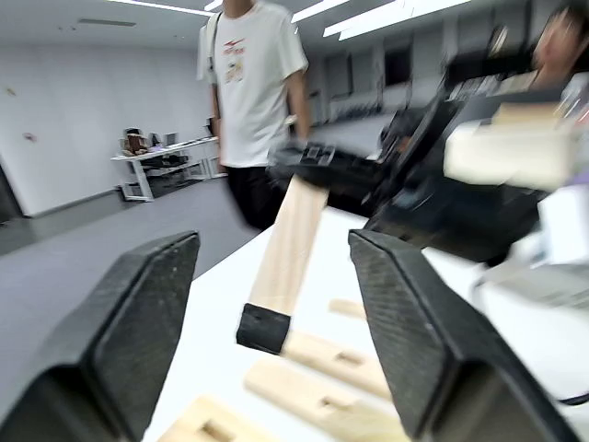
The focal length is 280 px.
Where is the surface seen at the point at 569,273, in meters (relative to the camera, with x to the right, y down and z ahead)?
(0.141, 0.021, 0.140)

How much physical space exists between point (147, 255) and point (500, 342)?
0.079 metres

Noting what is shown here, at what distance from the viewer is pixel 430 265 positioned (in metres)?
0.068

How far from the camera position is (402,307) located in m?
0.063

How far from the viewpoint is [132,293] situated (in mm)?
61

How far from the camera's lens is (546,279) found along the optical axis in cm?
15.0

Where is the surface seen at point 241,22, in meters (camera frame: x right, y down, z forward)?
(-0.184, -0.774, 1.031)

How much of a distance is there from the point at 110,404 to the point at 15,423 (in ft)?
0.056

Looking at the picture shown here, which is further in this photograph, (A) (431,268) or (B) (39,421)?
(A) (431,268)

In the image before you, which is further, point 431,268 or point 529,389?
point 431,268

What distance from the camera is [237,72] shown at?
42.21 inches

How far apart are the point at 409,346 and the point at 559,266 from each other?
0.438 ft

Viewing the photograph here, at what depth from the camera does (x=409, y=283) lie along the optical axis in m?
0.062

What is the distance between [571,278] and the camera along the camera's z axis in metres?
0.142

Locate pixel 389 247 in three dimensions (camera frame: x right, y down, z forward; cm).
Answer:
(2.6, 0.4, 7.4)

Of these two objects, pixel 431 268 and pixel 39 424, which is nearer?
pixel 39 424

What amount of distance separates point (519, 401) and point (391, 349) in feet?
0.092

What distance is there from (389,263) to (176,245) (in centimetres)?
5.9

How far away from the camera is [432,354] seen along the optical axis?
55 mm

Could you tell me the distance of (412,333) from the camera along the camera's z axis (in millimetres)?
60
